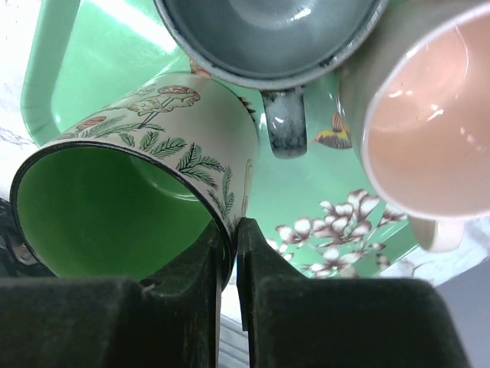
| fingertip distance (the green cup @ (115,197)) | 7.9 cm |
